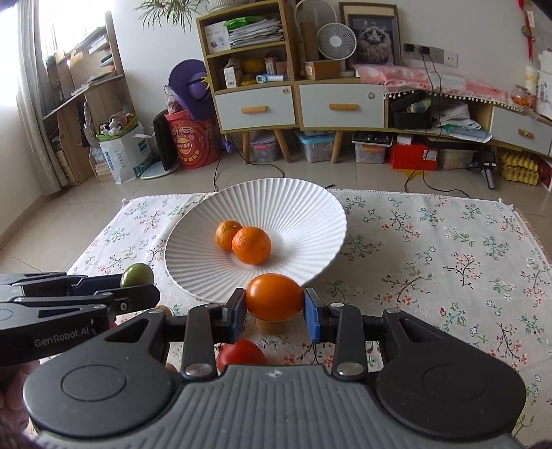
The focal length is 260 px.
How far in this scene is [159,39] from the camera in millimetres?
1030

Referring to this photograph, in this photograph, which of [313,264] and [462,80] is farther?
[462,80]

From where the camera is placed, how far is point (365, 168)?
1084 mm

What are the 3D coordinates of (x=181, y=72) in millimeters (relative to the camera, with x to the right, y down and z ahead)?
(-454, -796, 1021)

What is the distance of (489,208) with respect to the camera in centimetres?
29.8

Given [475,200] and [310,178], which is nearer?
[475,200]

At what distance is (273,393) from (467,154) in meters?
1.334

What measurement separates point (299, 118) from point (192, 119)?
1.813ft

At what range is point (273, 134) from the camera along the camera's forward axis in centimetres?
117.1

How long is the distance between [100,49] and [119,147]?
33.94 inches

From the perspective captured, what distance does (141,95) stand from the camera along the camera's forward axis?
1342 mm

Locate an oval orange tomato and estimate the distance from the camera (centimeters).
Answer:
[274, 296], 12.7 centimeters

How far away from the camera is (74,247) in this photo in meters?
1.002

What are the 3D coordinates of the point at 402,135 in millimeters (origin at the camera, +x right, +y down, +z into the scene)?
(567, -436, 974)

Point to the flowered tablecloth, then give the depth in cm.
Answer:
[447,248], 26.3 cm

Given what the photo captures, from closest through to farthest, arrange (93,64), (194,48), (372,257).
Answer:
(372,257) → (194,48) → (93,64)

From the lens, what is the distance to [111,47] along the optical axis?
3.630ft

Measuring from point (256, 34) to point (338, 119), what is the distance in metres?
0.502

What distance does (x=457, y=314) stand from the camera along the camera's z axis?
195 millimetres
